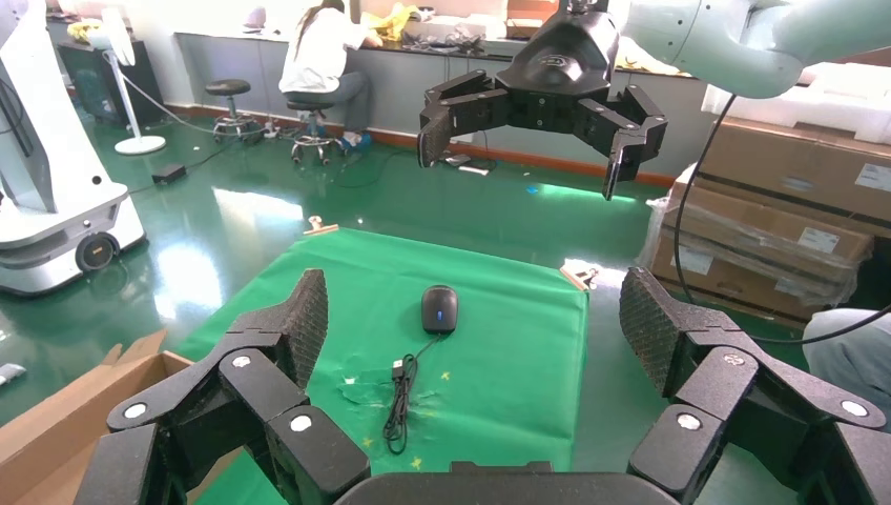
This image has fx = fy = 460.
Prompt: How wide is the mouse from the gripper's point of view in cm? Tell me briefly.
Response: The width of the mouse is 5.8 cm.

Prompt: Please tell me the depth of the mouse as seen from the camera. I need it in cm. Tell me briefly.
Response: From the lens, the mouse is about 74.6 cm away.

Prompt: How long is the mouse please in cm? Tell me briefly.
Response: The actual length of the mouse is close to 8.3 cm.

